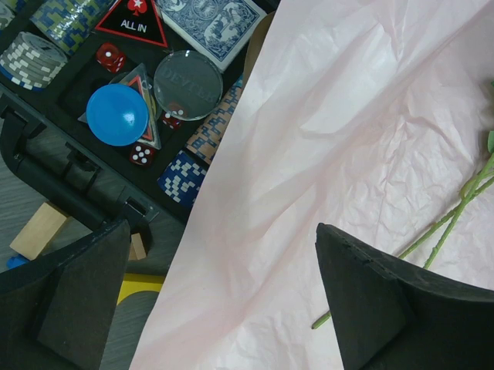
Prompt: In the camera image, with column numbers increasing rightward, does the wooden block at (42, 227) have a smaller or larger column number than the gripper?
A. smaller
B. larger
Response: A

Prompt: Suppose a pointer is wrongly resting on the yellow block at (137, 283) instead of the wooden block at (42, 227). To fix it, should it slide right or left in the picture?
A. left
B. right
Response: A

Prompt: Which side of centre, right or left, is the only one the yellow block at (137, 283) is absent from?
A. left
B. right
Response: B

